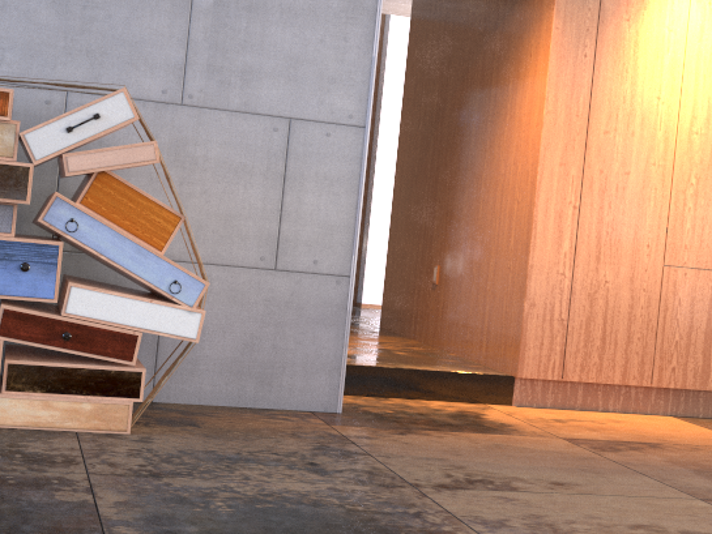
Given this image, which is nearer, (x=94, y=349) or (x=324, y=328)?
(x=94, y=349)

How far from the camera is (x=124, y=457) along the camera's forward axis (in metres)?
3.95

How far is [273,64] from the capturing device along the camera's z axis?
5211 mm

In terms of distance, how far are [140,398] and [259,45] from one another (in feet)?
5.73

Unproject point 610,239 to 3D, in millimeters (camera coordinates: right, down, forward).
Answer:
(1369, -150, 6292)

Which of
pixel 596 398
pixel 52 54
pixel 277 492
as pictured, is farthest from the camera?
pixel 596 398

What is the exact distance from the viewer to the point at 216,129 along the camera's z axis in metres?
5.15

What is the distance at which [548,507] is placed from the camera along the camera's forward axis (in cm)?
390

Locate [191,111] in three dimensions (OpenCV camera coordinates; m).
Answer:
(-0.74, -0.69, 5.12)

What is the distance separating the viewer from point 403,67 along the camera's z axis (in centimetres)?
1038

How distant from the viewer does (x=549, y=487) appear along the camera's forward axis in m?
4.22

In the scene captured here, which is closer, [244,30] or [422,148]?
[244,30]

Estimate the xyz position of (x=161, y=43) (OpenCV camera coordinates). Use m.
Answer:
(-0.86, -0.99, 5.06)

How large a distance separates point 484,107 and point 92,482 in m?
4.05

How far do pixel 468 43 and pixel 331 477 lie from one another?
3.96 metres

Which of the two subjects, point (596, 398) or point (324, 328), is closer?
point (324, 328)

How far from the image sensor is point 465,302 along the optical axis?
694cm

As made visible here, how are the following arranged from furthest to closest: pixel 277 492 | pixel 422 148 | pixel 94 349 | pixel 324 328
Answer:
pixel 422 148 → pixel 324 328 → pixel 94 349 → pixel 277 492

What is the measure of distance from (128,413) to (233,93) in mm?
1590

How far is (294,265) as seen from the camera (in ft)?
17.4

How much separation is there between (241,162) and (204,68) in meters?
0.45

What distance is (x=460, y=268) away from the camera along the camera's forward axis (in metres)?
7.06

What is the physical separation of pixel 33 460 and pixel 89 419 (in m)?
0.56
